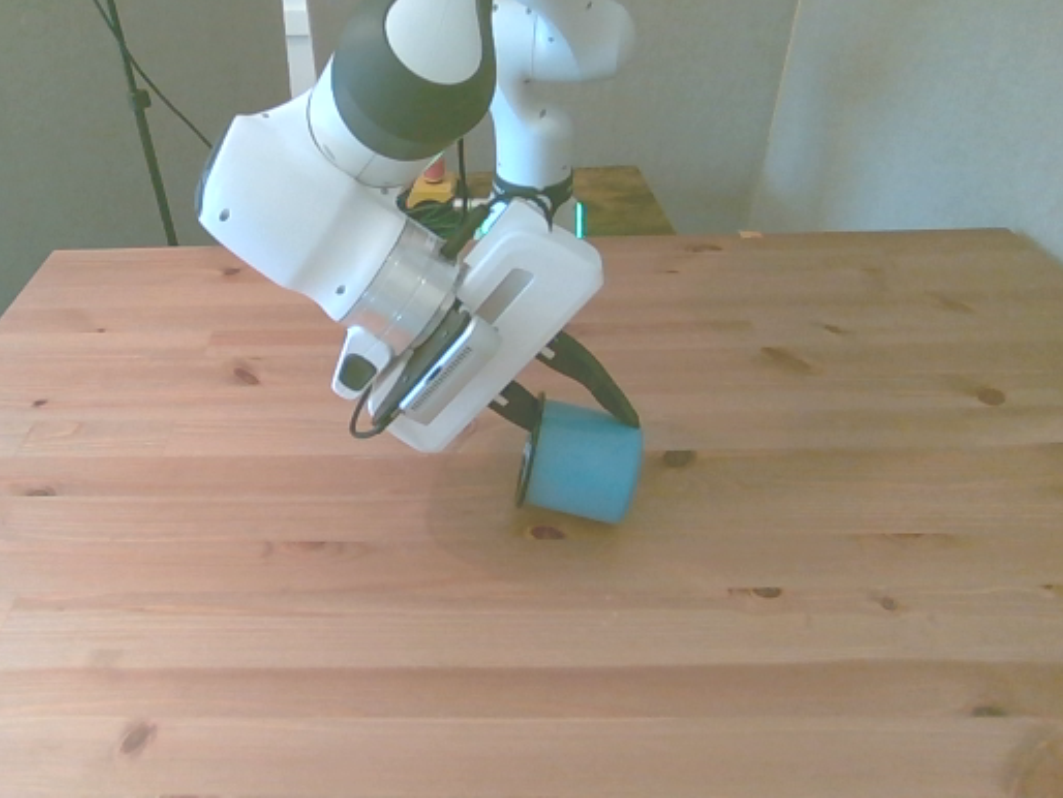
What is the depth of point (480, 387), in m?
0.565
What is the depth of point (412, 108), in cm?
45.8
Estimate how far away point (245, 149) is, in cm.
49.6
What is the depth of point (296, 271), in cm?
51.1
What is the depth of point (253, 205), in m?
0.493
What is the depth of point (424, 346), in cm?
54.0
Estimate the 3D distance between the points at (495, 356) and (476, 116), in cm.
16.5
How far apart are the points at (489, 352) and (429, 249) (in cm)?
8.4
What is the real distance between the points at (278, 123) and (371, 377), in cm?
18.2
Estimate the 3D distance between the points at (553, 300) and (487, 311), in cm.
4.5
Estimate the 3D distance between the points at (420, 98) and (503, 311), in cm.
15.4
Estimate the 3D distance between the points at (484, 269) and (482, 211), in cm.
3.7
